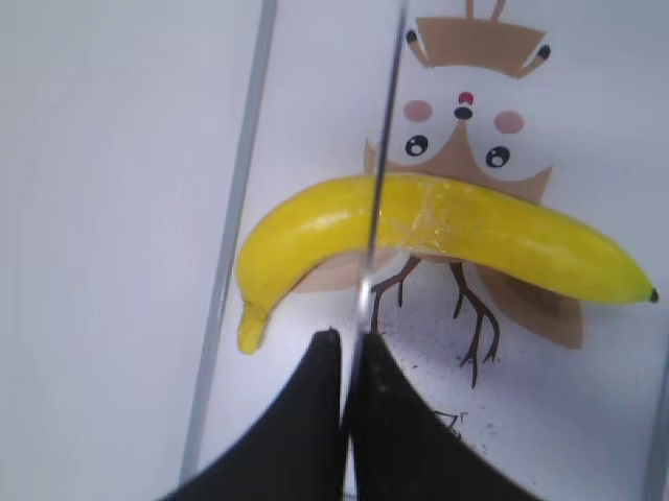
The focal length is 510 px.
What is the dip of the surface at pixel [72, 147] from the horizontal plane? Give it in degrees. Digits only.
0
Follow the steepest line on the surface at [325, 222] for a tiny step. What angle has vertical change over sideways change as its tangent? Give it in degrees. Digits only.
7
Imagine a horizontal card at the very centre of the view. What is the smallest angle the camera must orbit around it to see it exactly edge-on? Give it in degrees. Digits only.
80
